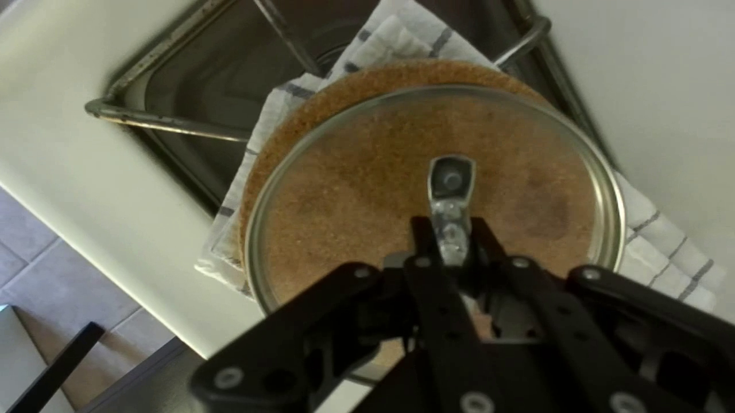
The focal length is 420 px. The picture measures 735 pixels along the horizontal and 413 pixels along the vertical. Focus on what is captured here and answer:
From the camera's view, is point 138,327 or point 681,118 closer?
point 681,118

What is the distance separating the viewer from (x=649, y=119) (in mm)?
252

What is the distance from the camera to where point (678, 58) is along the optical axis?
0.239m

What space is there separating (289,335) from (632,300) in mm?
88

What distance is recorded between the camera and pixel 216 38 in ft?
0.740

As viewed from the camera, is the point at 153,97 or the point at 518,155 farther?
the point at 153,97

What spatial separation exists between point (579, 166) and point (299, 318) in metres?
0.133

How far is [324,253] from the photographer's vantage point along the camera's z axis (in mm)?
187

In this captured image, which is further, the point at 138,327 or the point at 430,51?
the point at 138,327

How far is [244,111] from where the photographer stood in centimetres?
24.2

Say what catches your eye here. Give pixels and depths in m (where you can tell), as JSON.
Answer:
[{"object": "tan cork coaster", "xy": [419, 74], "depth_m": 0.154}, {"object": "clear glass lid", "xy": [368, 190]}]

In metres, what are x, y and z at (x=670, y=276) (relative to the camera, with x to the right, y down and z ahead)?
(0.174, 0.039, 0.244)

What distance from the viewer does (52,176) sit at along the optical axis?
0.250 meters

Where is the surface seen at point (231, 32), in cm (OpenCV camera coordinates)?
(-7.4, -9.4, 22.5)

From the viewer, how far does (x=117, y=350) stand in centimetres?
141.7

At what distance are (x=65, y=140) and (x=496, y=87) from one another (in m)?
0.237

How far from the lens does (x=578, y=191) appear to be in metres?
0.179

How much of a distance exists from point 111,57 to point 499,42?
0.689ft
